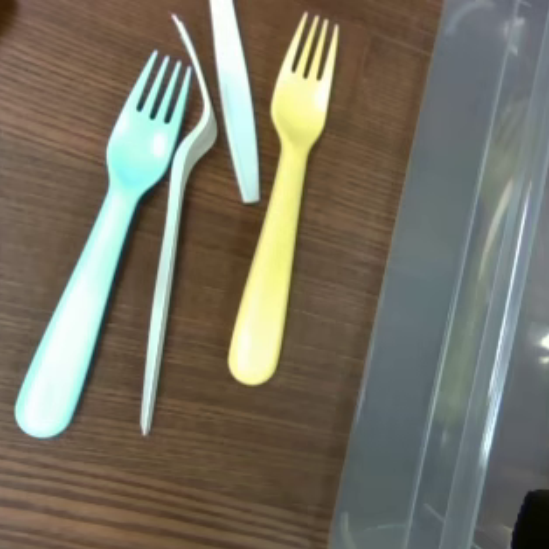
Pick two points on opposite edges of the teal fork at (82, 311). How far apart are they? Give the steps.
Real size ≈ 15.3 cm
Opposite edges: (38, 436), (163, 83)
Size in the image = √((163 - 38)² + (436 - 83)²) = 374 px
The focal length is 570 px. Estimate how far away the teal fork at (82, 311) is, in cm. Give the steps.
Depth = focal length × real size / size in the image = 570 × 15.3 / 374 = 23.3 cm
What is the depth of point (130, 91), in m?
0.234
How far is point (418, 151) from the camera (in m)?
0.270
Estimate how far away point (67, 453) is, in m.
0.229
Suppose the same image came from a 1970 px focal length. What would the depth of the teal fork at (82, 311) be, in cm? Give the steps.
Depth = focal length × real size / size in the image = 1970 × 15.3 / 374 = 80.6 cm
